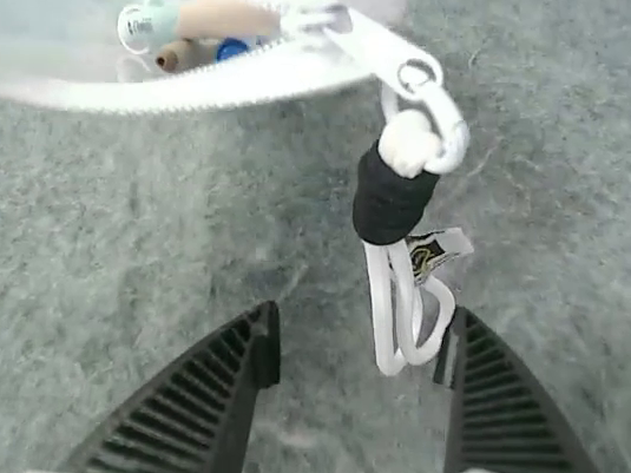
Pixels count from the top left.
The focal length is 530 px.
the point at column 370, row 426 distance to camera (metres)	0.214
the point at column 254, row 247 minus the point at column 337, row 426 depth (metres)	0.038
the point at column 622, row 324 camera range (metres)	0.214
the point at column 458, row 288 observed depth (metres)	0.230
the point at column 424, row 27 depth (from camera) (metres)	0.295
estimated depth of the point at column 356, row 306 (metres)	0.234
